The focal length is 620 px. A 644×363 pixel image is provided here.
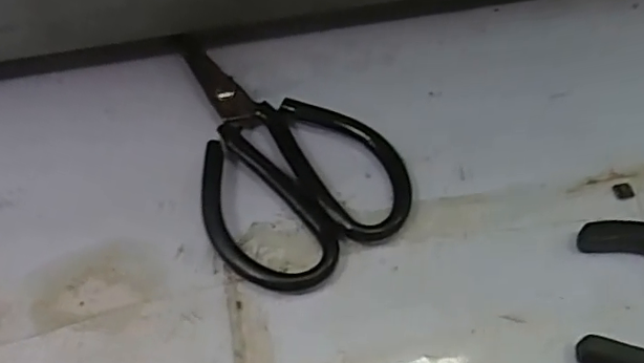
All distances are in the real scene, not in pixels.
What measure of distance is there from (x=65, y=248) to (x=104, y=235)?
0.063 ft

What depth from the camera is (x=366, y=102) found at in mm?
345

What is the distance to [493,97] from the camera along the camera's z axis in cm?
34.5

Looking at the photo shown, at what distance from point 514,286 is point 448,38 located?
0.162m

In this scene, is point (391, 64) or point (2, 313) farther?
point (391, 64)

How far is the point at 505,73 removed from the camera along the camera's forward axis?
0.354m

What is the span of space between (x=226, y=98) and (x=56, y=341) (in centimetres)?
14.6

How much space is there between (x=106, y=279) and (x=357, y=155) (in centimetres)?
13.8

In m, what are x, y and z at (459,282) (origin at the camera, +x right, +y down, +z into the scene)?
(0.064, 0.047, 0.287)

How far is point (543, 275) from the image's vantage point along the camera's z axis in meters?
0.285

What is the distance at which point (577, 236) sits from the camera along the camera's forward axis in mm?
292

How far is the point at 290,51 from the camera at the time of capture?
0.364m

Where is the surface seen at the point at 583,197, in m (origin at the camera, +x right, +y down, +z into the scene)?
(0.131, 0.008, 0.309)

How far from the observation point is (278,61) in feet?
1.180

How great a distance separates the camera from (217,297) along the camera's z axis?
0.286 metres

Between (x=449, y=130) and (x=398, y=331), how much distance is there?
0.380ft

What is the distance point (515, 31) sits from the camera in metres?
0.372

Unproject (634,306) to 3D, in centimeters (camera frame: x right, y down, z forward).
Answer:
(13.9, 5.6, 27.6)

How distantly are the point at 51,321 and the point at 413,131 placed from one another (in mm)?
202

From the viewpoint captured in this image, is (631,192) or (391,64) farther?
(391,64)

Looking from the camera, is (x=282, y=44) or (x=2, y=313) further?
(x=282, y=44)
